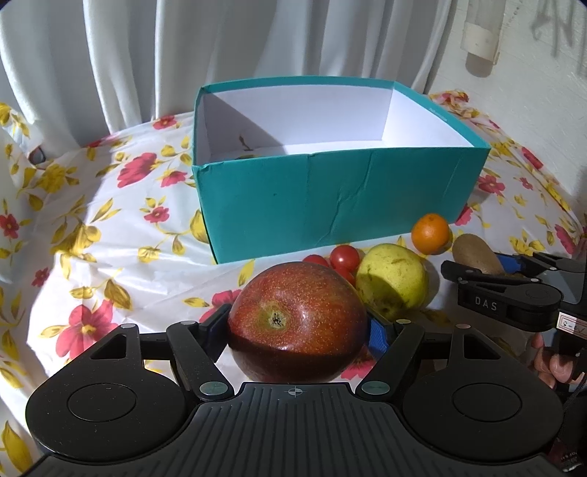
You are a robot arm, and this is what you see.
How distant is the surface at (439, 349) from the surface at (78, 315) in cm? Digits only.
Answer: 28.0
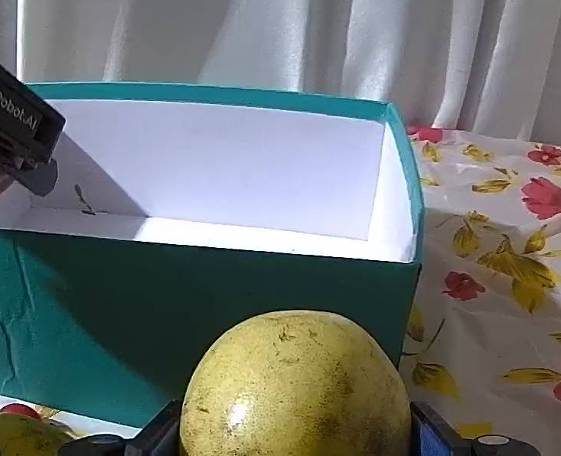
How distant is the surface at (148, 203) from the surface at (445, 142) in cm? Digits only.
Answer: 33.9
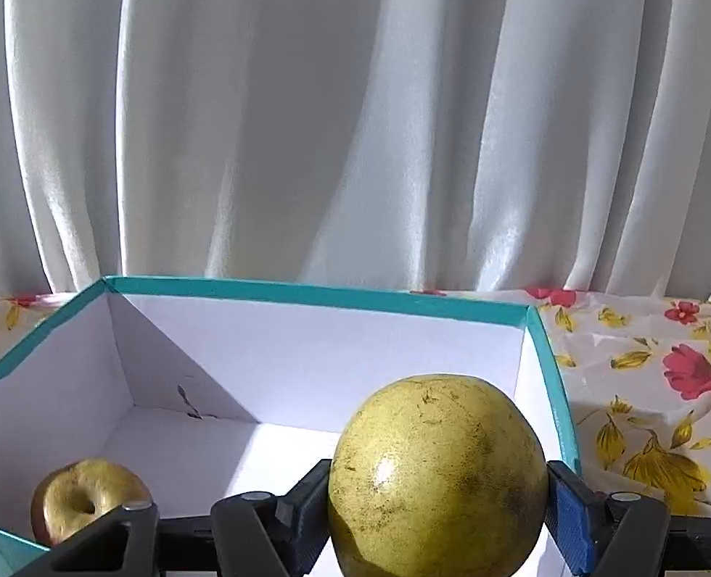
How distant is the surface at (640, 441) from the surface at (152, 424) in cm? Digits only.
Answer: 34.9
